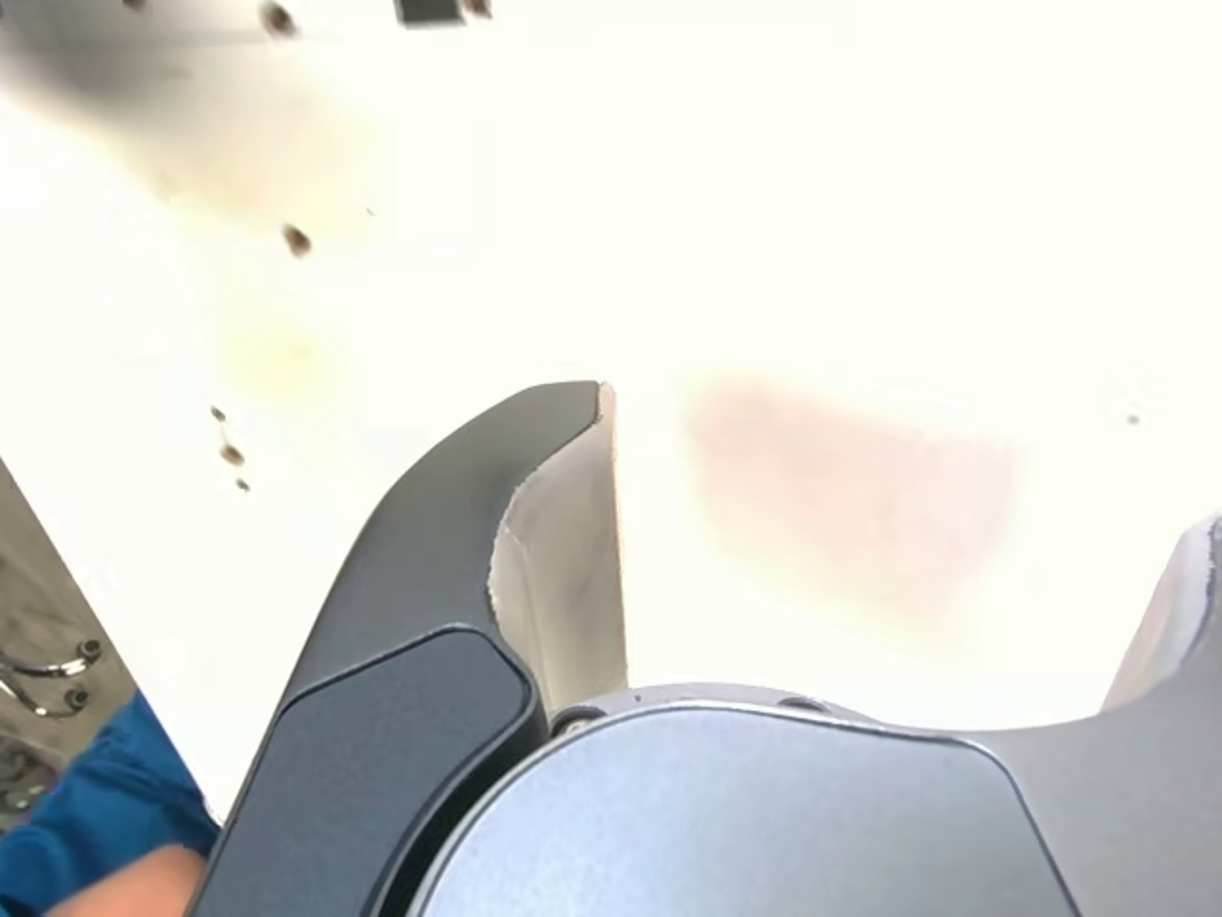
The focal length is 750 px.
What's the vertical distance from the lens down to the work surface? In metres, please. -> It's 0.213 m up.
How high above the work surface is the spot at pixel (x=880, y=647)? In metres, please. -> Its height is 0.000 m.
